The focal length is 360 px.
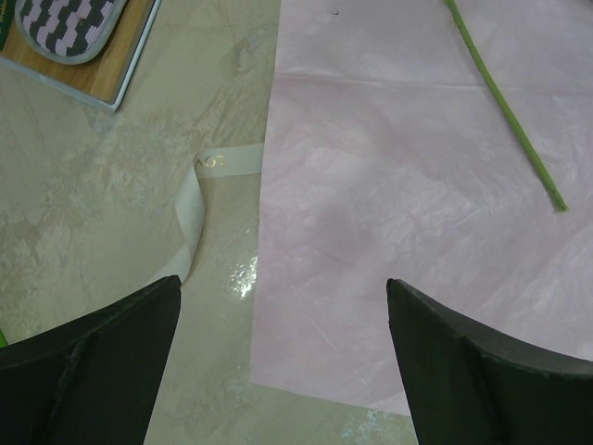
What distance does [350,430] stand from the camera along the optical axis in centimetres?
30.5

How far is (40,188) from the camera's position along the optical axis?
1.117 ft

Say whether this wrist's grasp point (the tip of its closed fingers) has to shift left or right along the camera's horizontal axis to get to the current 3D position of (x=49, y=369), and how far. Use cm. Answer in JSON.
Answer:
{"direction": "left", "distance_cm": 4.1}

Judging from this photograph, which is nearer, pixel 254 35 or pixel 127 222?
pixel 254 35

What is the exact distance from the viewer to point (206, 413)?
12.73 inches

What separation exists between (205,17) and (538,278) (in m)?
0.351

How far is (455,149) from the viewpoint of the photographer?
284mm

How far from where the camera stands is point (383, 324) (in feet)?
0.976

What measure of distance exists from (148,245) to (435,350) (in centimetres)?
28.9

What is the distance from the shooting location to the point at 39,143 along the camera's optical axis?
0.339 meters

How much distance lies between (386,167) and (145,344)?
0.231 m

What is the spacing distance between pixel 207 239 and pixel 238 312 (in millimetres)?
70

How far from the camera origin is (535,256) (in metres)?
0.278

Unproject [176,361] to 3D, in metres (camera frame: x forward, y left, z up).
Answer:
(0.326, 0.114, -0.123)

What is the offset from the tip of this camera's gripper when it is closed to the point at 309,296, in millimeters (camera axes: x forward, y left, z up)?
(157, -14, -35)

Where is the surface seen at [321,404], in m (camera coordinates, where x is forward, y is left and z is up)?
(0.308, -0.016, -0.153)

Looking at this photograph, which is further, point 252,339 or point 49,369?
point 252,339

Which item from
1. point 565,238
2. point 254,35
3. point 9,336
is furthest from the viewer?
point 9,336

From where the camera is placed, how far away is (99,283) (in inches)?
13.17

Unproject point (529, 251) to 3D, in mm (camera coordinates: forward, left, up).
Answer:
(279, -177, -20)

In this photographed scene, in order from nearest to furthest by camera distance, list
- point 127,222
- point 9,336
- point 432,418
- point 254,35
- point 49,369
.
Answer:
point 49,369, point 432,418, point 254,35, point 127,222, point 9,336

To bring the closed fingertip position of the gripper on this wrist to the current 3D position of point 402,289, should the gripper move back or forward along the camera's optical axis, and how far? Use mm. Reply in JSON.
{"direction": "back", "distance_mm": 20}

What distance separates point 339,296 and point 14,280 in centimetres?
31.5

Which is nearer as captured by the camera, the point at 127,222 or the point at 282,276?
the point at 282,276

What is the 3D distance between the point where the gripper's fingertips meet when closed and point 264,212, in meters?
0.164

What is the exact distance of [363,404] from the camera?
0.302m

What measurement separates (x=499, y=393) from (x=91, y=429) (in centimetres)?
9.0
